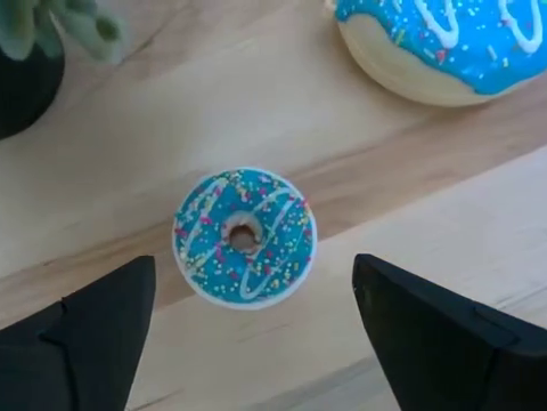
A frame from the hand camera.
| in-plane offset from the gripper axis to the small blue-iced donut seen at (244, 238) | Left 0.1 inches; up 0.0 inches. |
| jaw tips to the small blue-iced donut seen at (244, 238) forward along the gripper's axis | 1.0 inches. |
